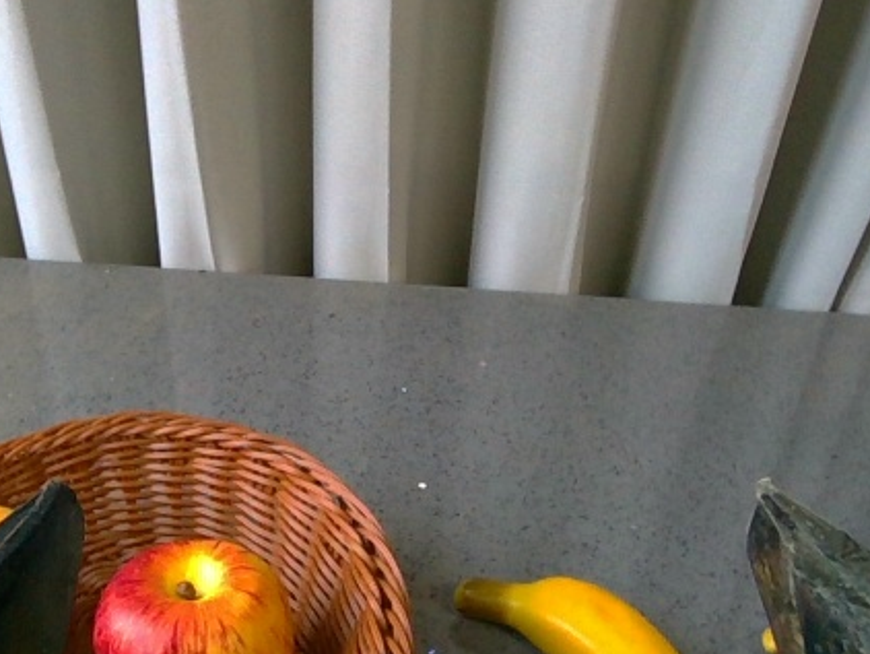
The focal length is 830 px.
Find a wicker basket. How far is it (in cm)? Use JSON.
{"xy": [157, 477], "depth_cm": 40.4}
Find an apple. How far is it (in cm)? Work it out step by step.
Location: (194, 646)
Endpoints: (93, 645), (293, 645)
Size in pixels = 293 - 93 = 200 px
Physical size ≈ 7.2 cm
Distance from the camera = focal length · physical size / size in pixels = 830 · 7.2 / 200 = 29.9 cm
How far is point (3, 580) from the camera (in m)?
0.079
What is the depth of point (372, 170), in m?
0.631
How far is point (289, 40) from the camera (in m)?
0.618
